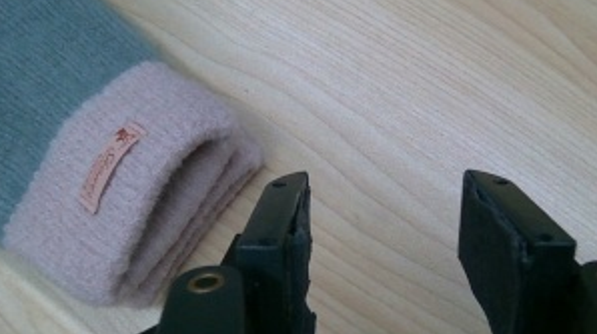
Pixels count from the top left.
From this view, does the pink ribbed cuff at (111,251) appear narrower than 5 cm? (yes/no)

no

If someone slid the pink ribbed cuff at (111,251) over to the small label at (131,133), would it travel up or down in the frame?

up

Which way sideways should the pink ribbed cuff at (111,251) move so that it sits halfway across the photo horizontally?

right

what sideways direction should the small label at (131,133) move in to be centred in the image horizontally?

right

